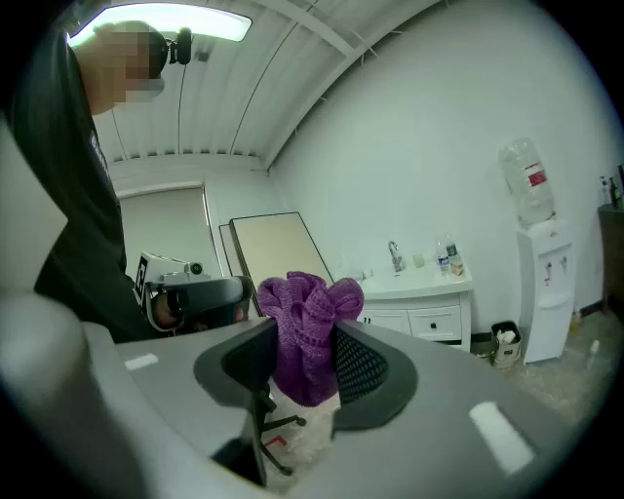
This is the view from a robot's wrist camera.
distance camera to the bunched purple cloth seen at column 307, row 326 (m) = 0.09
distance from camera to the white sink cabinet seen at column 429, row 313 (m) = 0.64
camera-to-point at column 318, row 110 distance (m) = 1.41
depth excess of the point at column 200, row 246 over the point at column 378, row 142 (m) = 0.55
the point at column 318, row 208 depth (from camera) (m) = 1.76
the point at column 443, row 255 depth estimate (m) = 0.66
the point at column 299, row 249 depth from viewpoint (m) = 1.79
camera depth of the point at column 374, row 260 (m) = 1.34
